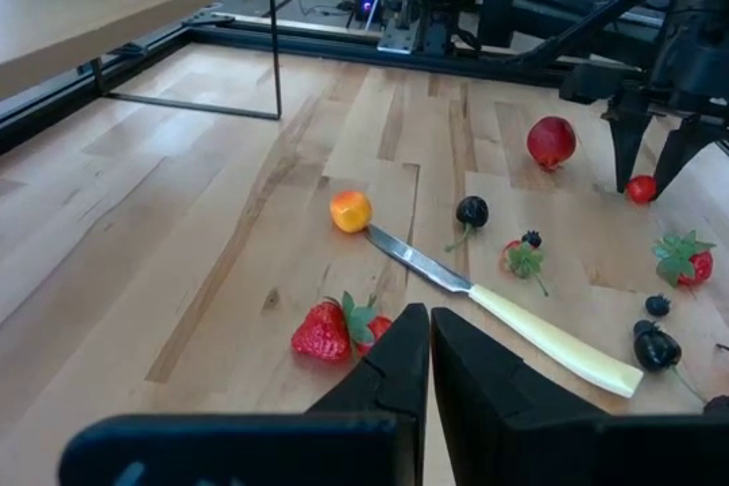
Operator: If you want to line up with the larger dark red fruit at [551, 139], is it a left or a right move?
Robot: right
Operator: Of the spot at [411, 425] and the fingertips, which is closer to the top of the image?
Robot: the fingertips
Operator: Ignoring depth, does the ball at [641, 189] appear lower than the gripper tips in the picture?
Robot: no
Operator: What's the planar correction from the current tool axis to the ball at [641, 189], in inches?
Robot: right: 8.7 inches and down: 1.2 inches
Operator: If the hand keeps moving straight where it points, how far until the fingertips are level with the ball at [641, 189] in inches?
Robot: about 11.8 inches
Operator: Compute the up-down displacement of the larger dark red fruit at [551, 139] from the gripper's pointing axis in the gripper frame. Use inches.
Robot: up: 0.3 inches
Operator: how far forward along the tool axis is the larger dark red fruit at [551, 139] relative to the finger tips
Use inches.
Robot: about 13.4 inches
